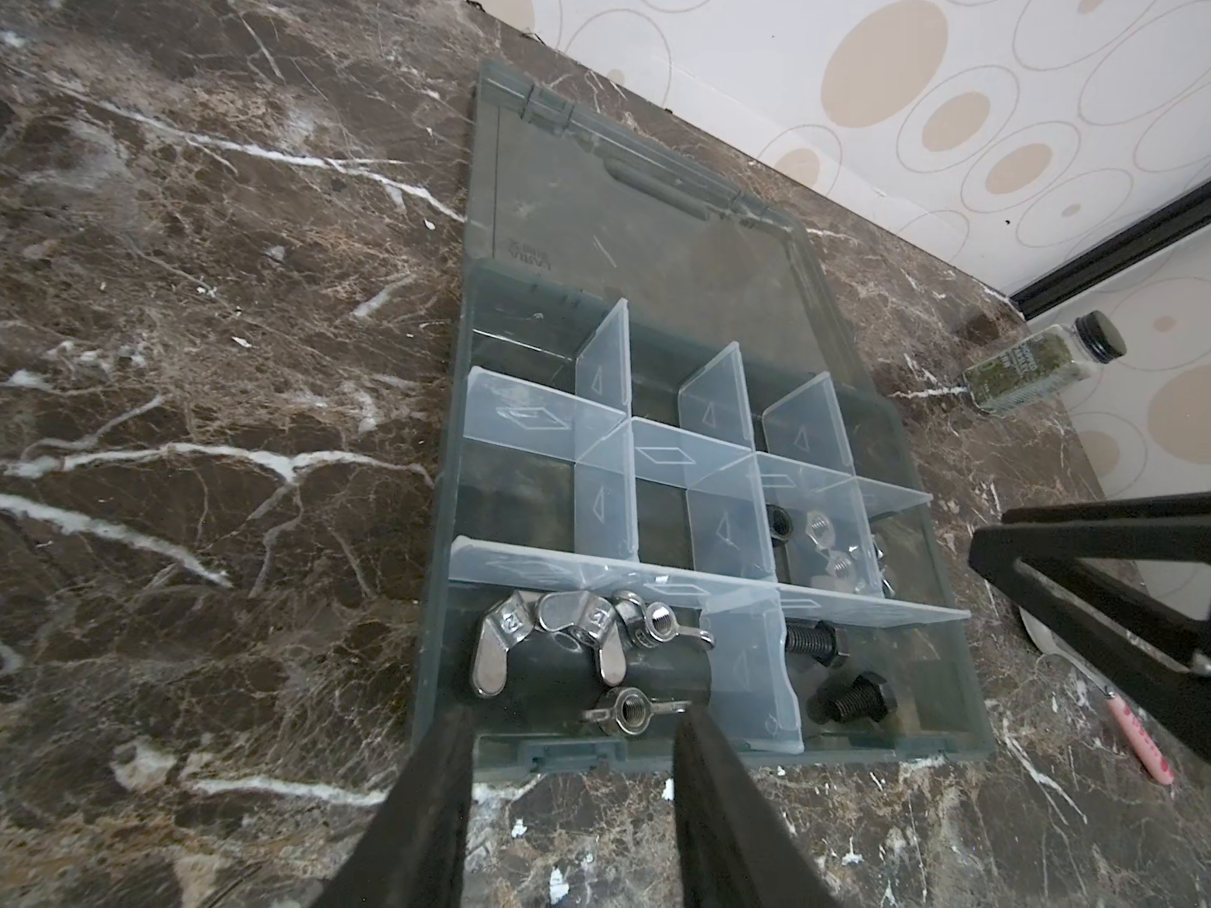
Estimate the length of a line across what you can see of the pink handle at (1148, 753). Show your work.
Physical size ≈ 7.8 cm
Edge pixels: (1110, 697), (1170, 784)
Size in the image = √((1170 − 1110)² + (784 − 697)²) = 106 px
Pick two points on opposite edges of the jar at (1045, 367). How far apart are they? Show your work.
Physical size ≈ 5.3 cm
Edge pixels: (1031, 335), (1056, 391)
Size in the image = √((1056 − 1031)² + (391 − 335)²) = 61 px
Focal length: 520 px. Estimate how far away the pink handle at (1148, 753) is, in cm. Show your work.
Distance = focal length × physical size / size in the image = 520 × 7.8 / 106 = 38.3 cm
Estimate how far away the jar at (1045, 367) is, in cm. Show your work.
Distance = focal length × physical size / size in the image = 520 × 5.3 / 61 = 45.2 cm
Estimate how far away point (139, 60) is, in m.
0.258
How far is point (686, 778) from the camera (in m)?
0.086
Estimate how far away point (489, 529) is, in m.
0.244
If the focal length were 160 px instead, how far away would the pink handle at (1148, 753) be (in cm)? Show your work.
Distance = focal length × physical size / size in the image = 160 × 7.8 / 106 = 11.8 cm
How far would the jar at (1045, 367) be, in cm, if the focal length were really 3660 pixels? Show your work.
Distance = focal length × physical size / size in the image = 3660 × 5.3 / 61 = 318.0 cm
